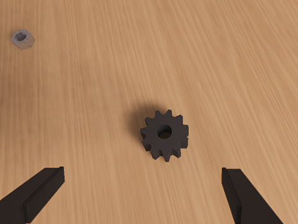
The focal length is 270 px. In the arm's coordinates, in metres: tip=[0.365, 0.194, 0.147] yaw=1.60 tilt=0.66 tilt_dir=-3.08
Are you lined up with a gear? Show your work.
Gear: at (161, 128)
Going straight down, the gripper lands at: (156, 194)
Gap right in the image ≈ 0.003 m
Gap up in the image ≈ 0.043 m
Image right, in the arm's axes = (cos(yaw), sin(yaw)) = (cos(1.60), sin(1.60)) = (-0.029, 1.000)
Image up, in the arm's axes = (-sin(yaw), cos(yaw)) = (-1.000, -0.029)
Move = gap right · image right + gap up · image up = 0.003 · (-0.029, 1.000) + 0.043 · (-1.000, -0.029) = (-0.043, 0.002) m
New position = tip + move = (0.365, 0.194) + (-0.043, 0.002) = (0.322, 0.196) m
Length of the move = √((-0.043)² + 0.002²) = 0.043 m
Lined up (within 0.02 m)? 0.043 ≥ 0.02, so no
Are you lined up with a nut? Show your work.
Nut: at (21, 37)
Going straight down, the gripper lands at: (156, 194)
Gap right in the image ≈ -0.128 m
Gap up in the image ≈ 0.135 m
Image right, in the arm's axes = (cos(yaw), sin(yaw)) = (cos(1.60), sin(1.60)) = (-0.029, 1.000)
Image up, in the arm's axes = (-sin(yaw), cos(yaw)) = (-1.000, -0.029)
Move = gap right · image right + gap up · image up = -0.128 · (-0.029, 1.000) + 0.135 · (-1.000, -0.029) = (-0.131, -0.132) m
New position = tip + move = (0.365, 0.194) + (-0.131, -0.132) = (0.234, 0.062) m
Length of the move = √((-0.131)² + (-0.132)²) = 0.186 m
Lined up (within 0.02 m)? 0.186 ≥ 0.02, so no
